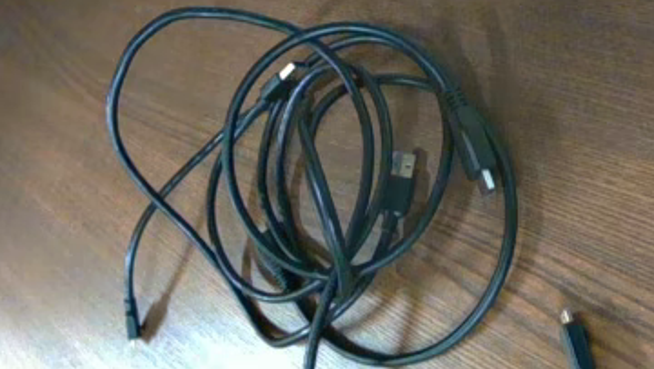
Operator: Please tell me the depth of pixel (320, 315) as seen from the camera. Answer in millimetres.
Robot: 292 mm
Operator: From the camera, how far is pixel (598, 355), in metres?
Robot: 0.221 m
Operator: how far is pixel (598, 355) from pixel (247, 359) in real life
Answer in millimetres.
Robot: 205 mm
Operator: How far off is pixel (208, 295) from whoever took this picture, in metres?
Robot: 0.387 m
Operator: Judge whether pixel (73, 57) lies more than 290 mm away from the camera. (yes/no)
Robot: yes
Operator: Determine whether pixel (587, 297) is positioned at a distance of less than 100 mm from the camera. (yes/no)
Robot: no
